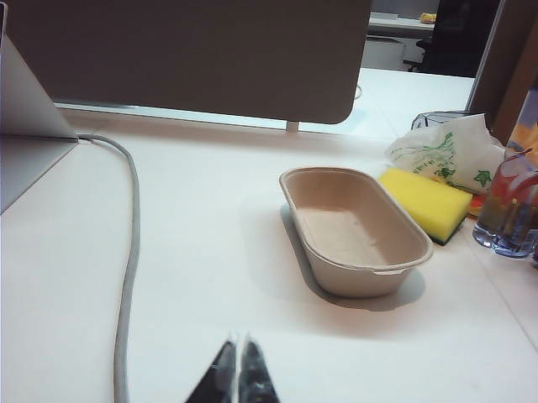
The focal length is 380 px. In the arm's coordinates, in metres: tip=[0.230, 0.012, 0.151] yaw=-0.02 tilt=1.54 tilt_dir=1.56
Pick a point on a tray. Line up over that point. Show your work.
Tray: at (353, 231)
Spot straight below the gripper: below the picture
Error right in the picture ≈ 0.100 m
Error up in the picture ≈ 0.291 m
Picture right, in the arm's axes = (cos(yaw), sin(yaw)) = (cos(-0.02), sin(-0.02)) = (1.000, -0.020)
Picture up, in the arm's axes = (-sin(yaw), cos(yaw)) = (0.020, 1.000)
Move = error right * picture right + error up * picture up = 0.100 * (1.000, -0.020) + 0.291 * (0.020, 1.000) = (0.106, 0.289) m
New position = tip + move = (0.230, 0.012) + (0.106, 0.289) = (0.336, 0.301) m
Distance to move = sqrt(0.106^2 + 0.289^2) = 0.308 m
Lined up already (within 0.02 m)? 0.308 >= 0.02, so no
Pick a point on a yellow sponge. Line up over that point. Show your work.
Yellow sponge: at (425, 201)
Spot straight below the gripper: below the picture
Error right in the picture ≈ 0.182 m
Error up in the picture ≈ 0.309 m
Picture right, in the arm's axes = (cos(yaw), sin(yaw)) = (cos(-0.02), sin(-0.02)) = (1.000, -0.020)
Picture up, in the arm's axes = (-sin(yaw), cos(yaw)) = (0.020, 1.000)
Move = error right * picture right + error up * picture up = 0.182 * (1.000, -0.020) + 0.309 * (0.020, 1.000) = (0.188, 0.305) m
New position = tip + move = (0.230, 0.012) + (0.188, 0.305) = (0.418, 0.317) m
Distance to move = sqrt(0.188^2 + 0.305^2) = 0.358 m
Lined up already (within 0.02 m)? 0.358 >= 0.02, so no
